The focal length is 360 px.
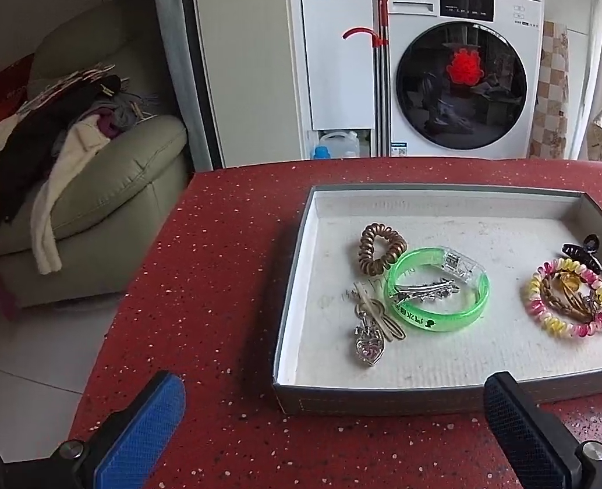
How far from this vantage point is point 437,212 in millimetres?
329

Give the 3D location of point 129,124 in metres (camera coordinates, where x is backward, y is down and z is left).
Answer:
(-0.948, -0.363, 0.516)

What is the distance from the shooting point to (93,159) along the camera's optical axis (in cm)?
83.3

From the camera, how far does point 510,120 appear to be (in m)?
1.131

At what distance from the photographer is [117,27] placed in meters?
1.117

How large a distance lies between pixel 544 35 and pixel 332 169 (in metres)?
1.213

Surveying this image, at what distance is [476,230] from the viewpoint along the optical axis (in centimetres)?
30.5

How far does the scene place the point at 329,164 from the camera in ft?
1.502

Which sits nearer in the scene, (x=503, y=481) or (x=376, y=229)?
(x=503, y=481)

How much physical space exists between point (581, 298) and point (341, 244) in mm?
208

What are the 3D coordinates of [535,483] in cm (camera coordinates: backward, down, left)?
(-5.9, 5.8, -5.6)

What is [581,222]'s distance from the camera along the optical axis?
29.2 centimetres

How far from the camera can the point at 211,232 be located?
366 millimetres

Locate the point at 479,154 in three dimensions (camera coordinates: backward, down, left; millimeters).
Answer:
(-1240, -361, -681)

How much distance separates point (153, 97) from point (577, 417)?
1.377m

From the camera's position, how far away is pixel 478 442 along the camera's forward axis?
0.523 ft

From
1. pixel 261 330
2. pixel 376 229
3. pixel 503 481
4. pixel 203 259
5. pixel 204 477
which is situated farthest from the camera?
pixel 203 259

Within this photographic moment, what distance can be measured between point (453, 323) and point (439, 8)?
117.0 cm

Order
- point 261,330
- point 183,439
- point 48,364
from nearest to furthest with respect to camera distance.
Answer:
1. point 183,439
2. point 261,330
3. point 48,364

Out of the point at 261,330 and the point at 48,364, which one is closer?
the point at 261,330

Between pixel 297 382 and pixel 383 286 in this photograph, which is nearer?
pixel 297 382

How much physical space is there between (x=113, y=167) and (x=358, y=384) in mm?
815

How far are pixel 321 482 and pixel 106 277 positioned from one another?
97.5cm
